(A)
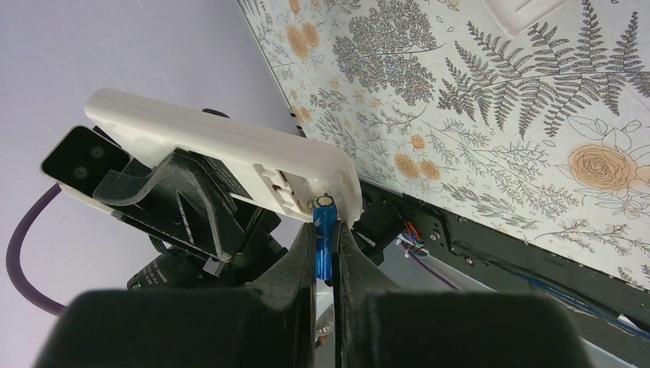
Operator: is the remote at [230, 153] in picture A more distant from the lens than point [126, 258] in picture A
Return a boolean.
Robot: False
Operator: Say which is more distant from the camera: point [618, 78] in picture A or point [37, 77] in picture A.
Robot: point [37, 77] in picture A
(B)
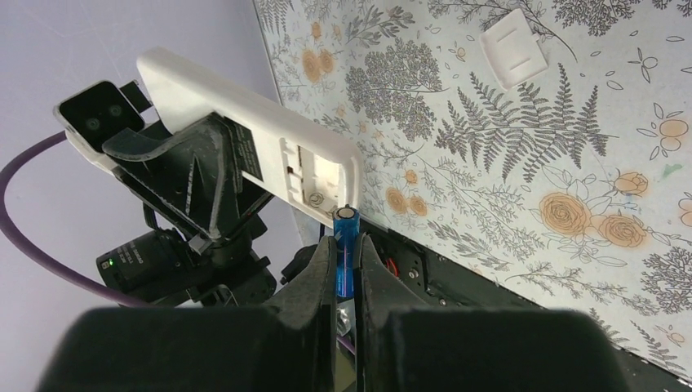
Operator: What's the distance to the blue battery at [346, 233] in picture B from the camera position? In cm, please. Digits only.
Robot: 13.4
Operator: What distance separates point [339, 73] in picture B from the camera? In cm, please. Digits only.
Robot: 44.7
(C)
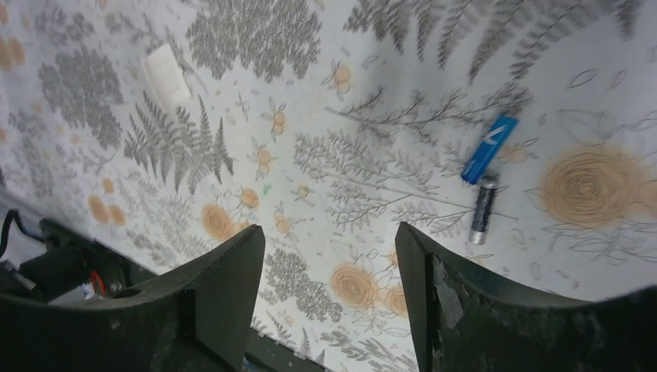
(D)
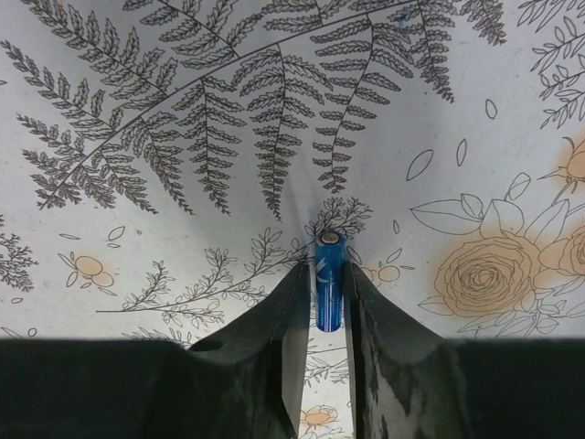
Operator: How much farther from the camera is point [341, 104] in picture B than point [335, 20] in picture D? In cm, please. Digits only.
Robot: 37.0
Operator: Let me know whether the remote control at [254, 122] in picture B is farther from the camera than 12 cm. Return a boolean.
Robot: True
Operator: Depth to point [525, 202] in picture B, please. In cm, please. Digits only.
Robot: 31.3
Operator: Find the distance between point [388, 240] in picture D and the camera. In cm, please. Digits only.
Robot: 14.0
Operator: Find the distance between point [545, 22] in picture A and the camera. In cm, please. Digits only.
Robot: 20.3
